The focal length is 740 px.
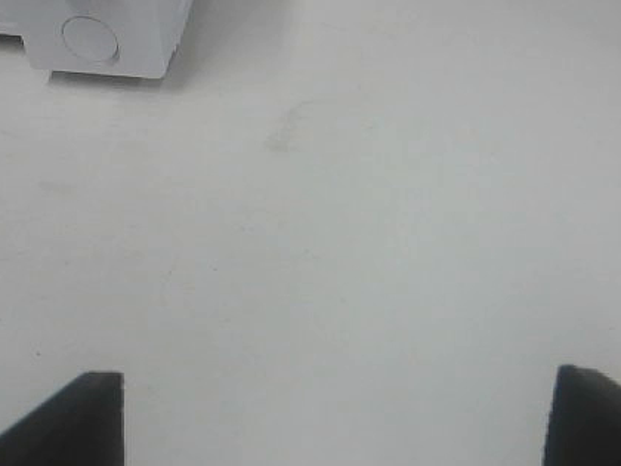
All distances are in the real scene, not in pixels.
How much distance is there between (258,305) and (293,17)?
278 mm

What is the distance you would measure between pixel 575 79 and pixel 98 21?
349mm

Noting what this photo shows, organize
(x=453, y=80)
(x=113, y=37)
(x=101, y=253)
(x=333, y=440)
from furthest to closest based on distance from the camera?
1. (x=453, y=80)
2. (x=113, y=37)
3. (x=101, y=253)
4. (x=333, y=440)

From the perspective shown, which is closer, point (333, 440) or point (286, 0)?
point (333, 440)

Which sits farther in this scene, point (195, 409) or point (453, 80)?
point (453, 80)

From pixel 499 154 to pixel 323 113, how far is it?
12.7 cm

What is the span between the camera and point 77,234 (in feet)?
1.48

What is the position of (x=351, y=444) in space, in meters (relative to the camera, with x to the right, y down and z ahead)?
(0.020, 0.106, 0.369)

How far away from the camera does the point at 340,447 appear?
36.8cm

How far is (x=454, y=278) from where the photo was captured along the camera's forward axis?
0.44 m

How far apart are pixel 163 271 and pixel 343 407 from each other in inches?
5.27

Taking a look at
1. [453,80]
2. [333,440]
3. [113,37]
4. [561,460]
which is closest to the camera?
[561,460]

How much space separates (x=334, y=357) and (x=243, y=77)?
0.794 ft

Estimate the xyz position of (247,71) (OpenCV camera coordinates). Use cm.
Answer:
(-4.7, -12.0, 55.0)

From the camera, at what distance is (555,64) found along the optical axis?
0.57m

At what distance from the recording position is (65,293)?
423 mm

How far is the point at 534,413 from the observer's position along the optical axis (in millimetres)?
383

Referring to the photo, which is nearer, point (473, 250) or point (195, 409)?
point (195, 409)

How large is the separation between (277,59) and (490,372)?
0.954 ft

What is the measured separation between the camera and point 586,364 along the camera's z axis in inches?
15.85

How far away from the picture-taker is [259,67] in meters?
0.55

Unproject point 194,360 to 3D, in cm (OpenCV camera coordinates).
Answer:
(-6.2, 6.8, 39.8)

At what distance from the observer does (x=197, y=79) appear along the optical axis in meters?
0.54
